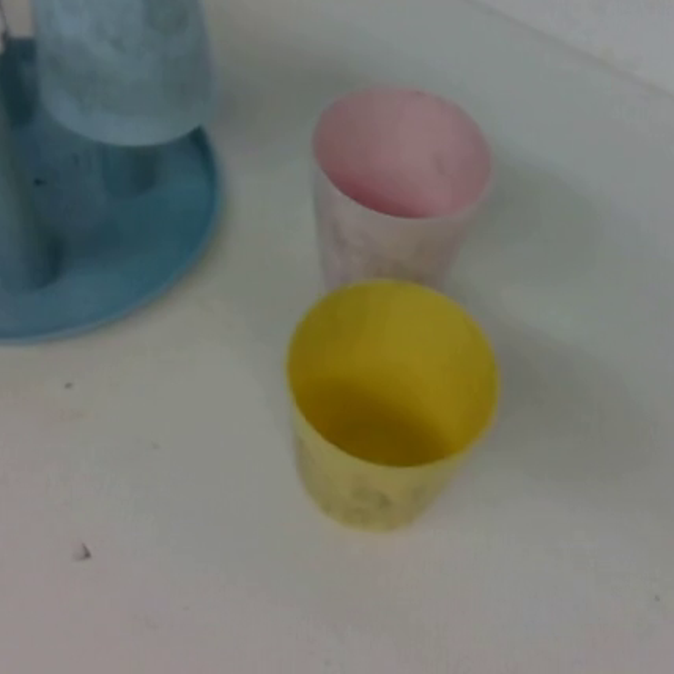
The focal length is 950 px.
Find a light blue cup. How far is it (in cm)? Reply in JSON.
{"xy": [125, 74], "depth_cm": 38.2}
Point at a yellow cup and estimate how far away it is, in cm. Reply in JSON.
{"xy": [391, 366], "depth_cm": 38.7}
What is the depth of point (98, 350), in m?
0.419
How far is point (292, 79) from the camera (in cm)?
53.2
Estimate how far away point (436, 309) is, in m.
0.360
